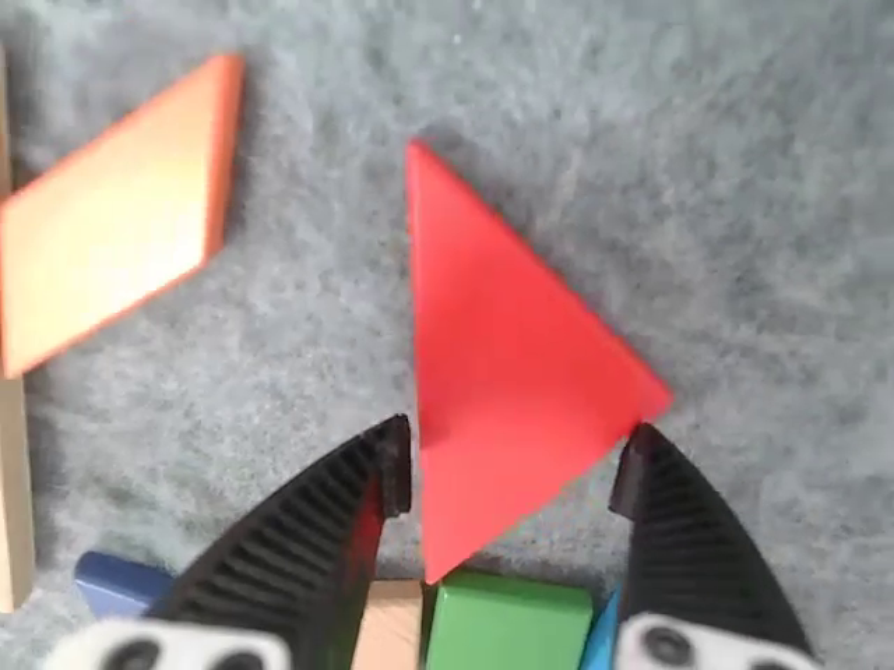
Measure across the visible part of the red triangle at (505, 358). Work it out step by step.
True span ≈ 4.2 cm
Edge pixels: (417, 362), (633, 353)
Span in the image = √((633 - 417)² + (362 - 353)²) = 216 px
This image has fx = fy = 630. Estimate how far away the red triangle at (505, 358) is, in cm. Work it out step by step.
Distance = focal length × true span / span in the image = 630 × 4.2 / 216 = 12.2 cm
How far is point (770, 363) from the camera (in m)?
0.13
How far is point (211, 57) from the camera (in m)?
0.11
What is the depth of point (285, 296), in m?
0.12
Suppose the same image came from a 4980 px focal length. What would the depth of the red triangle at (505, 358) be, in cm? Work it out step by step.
Distance = focal length × true span / span in the image = 4980 × 4.2 / 216 = 96.8 cm
